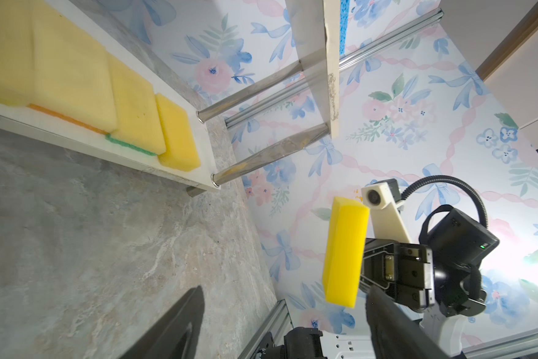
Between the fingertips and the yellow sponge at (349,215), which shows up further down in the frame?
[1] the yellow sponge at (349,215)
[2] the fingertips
2
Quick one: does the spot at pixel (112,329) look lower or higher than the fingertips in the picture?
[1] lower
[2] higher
1
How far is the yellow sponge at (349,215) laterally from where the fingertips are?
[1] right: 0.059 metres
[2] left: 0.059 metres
1
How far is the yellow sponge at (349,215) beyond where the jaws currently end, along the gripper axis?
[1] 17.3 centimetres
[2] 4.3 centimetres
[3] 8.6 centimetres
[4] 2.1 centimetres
3
